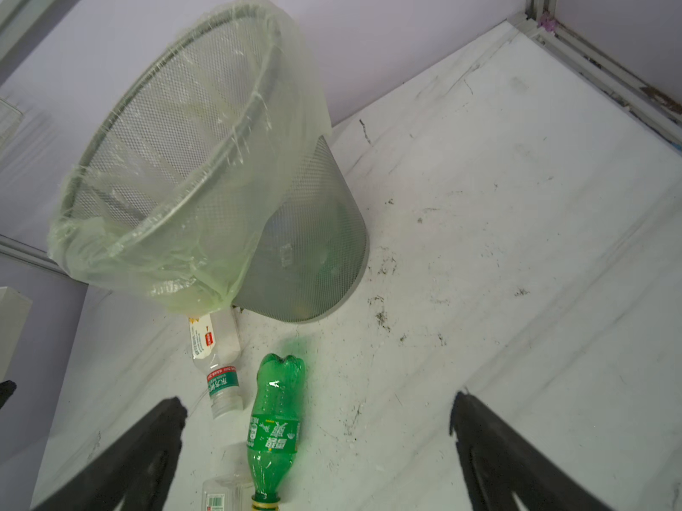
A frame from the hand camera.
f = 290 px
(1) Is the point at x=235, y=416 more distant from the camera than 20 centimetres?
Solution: Yes.
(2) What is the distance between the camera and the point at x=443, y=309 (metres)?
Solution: Its depth is about 0.361 metres.
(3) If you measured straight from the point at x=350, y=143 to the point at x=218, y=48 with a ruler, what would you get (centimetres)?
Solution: Around 28.2 centimetres.
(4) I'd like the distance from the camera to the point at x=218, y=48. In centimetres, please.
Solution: 30.0 centimetres, roughly.
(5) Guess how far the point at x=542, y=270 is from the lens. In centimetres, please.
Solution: Depth: 33.8 centimetres.
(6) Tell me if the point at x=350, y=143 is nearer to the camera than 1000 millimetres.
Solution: Yes.
